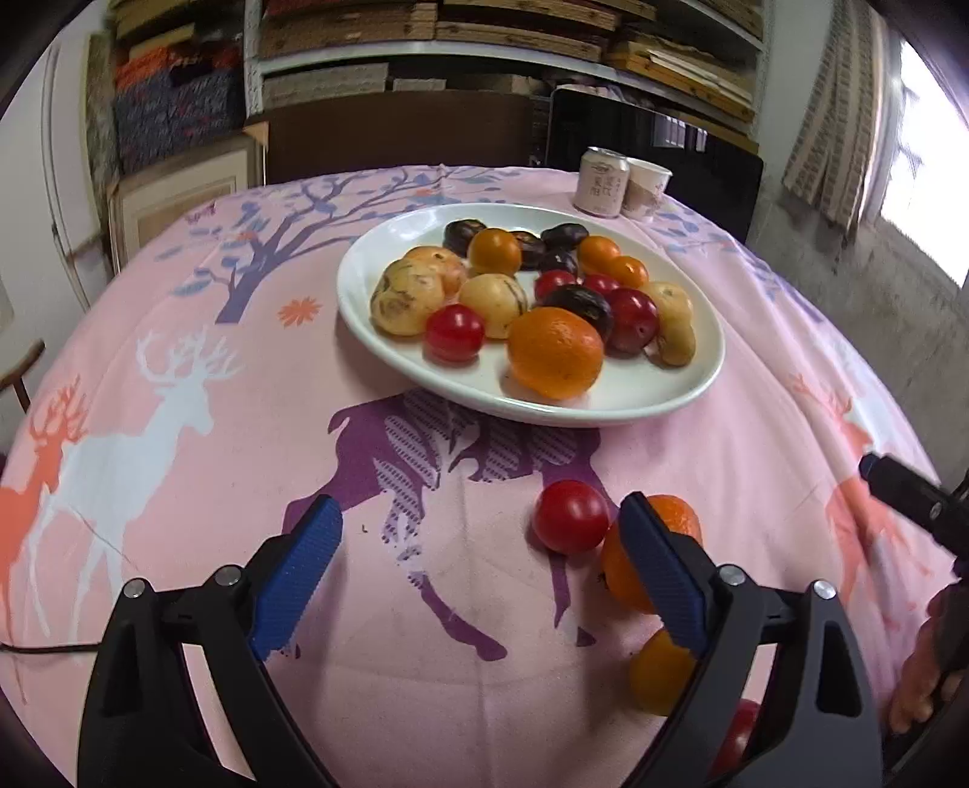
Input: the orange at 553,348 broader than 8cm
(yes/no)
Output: No
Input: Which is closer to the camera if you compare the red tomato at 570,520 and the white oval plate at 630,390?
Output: Going with the red tomato.
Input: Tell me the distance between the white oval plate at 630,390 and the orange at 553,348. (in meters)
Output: They're about 0.068m apart.
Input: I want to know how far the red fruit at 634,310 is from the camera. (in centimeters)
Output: 19.5cm from the camera.
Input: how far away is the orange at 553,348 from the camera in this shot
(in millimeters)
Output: About 159mm from the camera.
